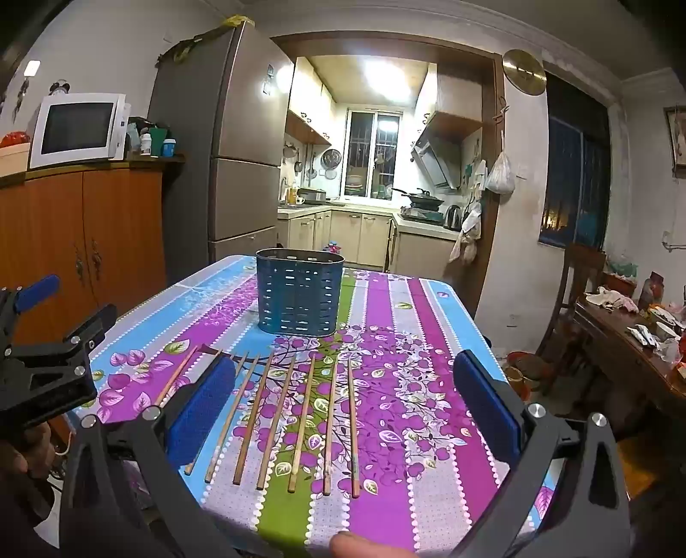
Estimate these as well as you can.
The breadth of the blue perforated metal utensil holder at column 299, row 283 is about 5.7 inches.
Out of the tall grey refrigerator at column 222, row 103 and the blue perforated metal utensil holder at column 299, row 283, closest to the camera is the blue perforated metal utensil holder.
